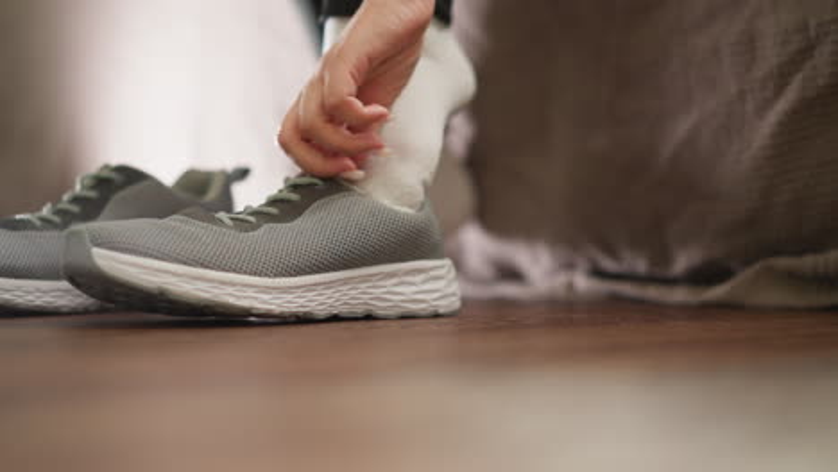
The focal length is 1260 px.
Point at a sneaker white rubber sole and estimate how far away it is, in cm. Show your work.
Location: (265, 294)
Edge pixels: (68, 276), (459, 297)
Size in pixels = sqrt((459 - 68)**2 + (297 - 276)**2) = 392 px
Physical size ~ 26.7 cm
Depth = focal length * physical size / size in pixels = 1260 * 26.7 / 392 = 85.8 cm
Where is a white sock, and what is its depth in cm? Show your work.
Location: (416, 118)
Edge pixels: (394, 206), (439, 22)
Size in pixels = sqrt((439 - 394)**2 + (206 - 22)**2) = 189 px
Physical size ~ 14.9 cm
Depth = focal length * physical size / size in pixels = 1260 * 14.9 / 189 = 99.3 cm
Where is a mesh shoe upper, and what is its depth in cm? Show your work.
Location: (282, 238)
Edge pixels: (92, 242), (439, 235)
Size in pixels = sqrt((439 - 92)**2 + (242 - 235)**2) = 347 px
Physical size ~ 24.3 cm
Depth = focal length * physical size / size in pixels = 1260 * 24.3 / 347 = 88.2 cm
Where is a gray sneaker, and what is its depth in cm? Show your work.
Location: (273, 260)
Edge pixels: (65, 260), (448, 260)
Size in pixels = 448 - 65 = 383 px
Physical size ~ 26.7 cm
Depth = focal length * physical size / size in pixels = 1260 * 26.7 / 383 = 87.8 cm
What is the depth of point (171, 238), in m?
0.83
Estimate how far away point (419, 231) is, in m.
0.94
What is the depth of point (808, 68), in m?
0.99
